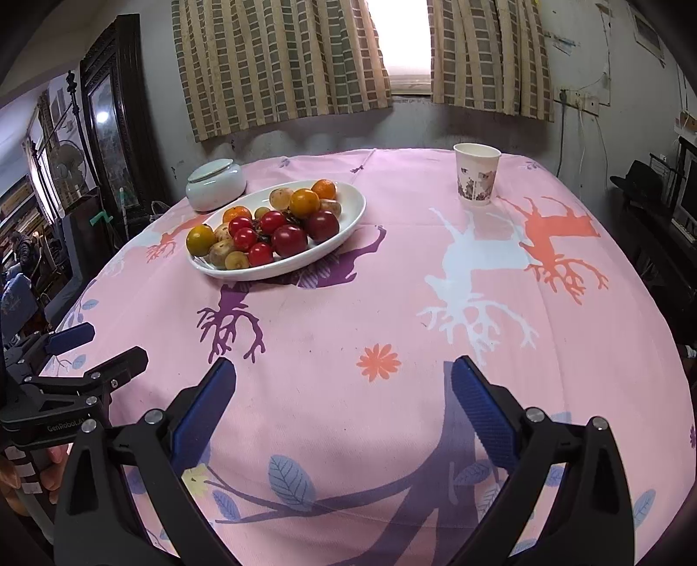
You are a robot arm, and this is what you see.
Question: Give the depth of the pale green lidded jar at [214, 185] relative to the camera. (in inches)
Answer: 18.4 in

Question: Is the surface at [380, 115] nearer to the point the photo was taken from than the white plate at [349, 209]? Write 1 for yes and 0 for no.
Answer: 0

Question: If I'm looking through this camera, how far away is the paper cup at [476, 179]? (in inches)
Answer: 12.8 in

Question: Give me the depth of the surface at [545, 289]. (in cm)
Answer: 21.0 cm

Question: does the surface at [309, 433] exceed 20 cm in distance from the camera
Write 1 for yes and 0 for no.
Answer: 0

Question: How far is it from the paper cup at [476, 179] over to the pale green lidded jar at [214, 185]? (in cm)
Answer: 47.1 cm

